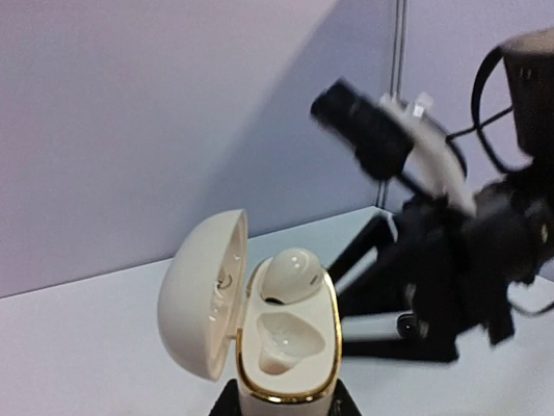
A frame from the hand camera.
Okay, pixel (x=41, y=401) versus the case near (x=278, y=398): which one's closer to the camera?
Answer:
The case near (x=278, y=398).
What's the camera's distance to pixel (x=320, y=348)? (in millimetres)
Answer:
About 73 mm.
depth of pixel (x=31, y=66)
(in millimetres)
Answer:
About 430 mm.
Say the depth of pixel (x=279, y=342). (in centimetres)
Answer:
About 7.4 cm.
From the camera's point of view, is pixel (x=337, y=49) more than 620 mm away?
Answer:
Yes.
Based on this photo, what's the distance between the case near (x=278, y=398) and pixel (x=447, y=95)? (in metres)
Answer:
About 0.980 m.
